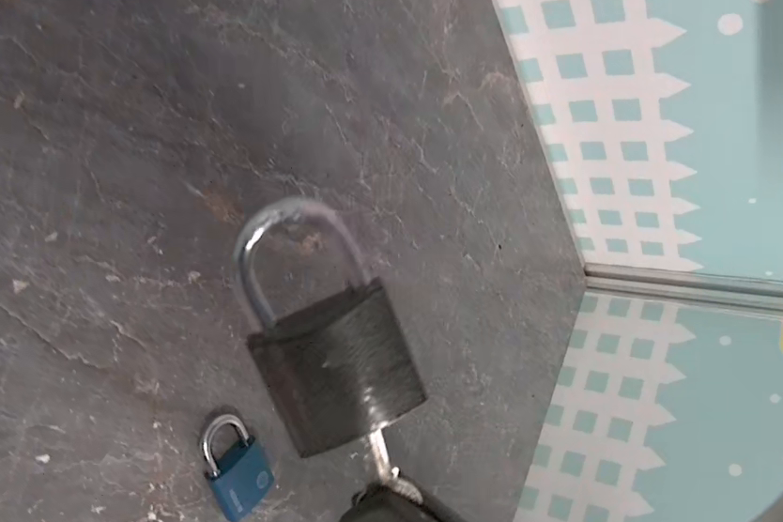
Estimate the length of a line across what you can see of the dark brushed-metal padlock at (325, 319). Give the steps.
Real span ≈ 3.2 cm
Edges: (249, 355), (387, 290)
Span in pixels = √((387 − 249)² + (355 − 290)²) = 153 px
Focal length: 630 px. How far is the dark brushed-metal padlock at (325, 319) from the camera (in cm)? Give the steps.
Distance from the camera = focal length × real span / span in pixels = 630 × 3.2 / 153 = 13.2 cm
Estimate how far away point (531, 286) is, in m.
0.765
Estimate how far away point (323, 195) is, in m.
0.430
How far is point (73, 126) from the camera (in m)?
0.284
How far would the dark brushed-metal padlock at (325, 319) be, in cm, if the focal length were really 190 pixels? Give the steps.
Distance from the camera = focal length × real span / span in pixels = 190 × 3.2 / 153 = 4.0 cm
